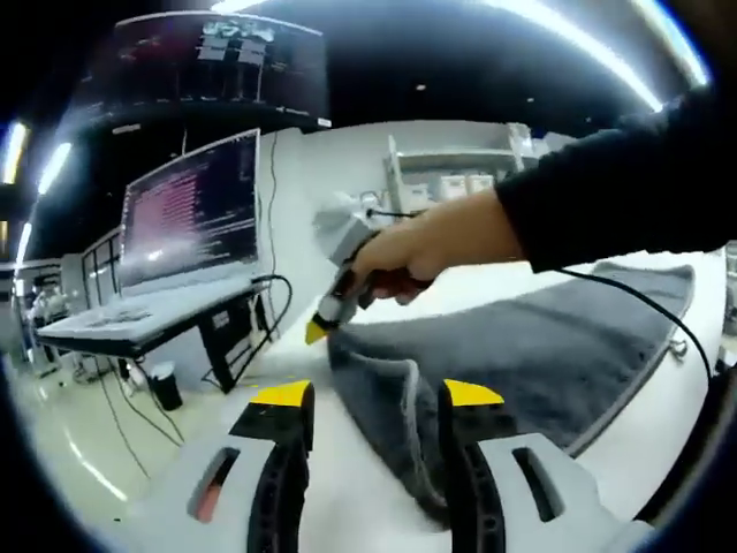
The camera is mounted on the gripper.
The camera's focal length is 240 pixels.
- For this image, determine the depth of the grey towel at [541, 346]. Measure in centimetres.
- 22.1 cm
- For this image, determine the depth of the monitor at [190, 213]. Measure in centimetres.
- 30.9 cm
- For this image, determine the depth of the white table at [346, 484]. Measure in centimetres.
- 10.8 cm
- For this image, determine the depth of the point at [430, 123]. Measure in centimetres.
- 306.8 cm
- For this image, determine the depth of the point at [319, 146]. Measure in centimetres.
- 296.9 cm
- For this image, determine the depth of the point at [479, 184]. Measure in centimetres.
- 245.4 cm
